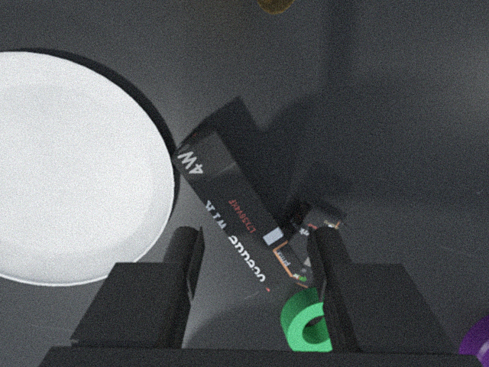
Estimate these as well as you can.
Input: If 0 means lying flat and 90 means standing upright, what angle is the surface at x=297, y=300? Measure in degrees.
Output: 90 deg
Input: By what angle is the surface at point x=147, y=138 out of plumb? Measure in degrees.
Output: 65 deg
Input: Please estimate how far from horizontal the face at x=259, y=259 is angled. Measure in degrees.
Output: 0 deg
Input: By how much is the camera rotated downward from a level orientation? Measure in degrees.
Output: 71 deg
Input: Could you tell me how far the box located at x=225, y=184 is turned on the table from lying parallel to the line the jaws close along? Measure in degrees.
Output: 59 deg
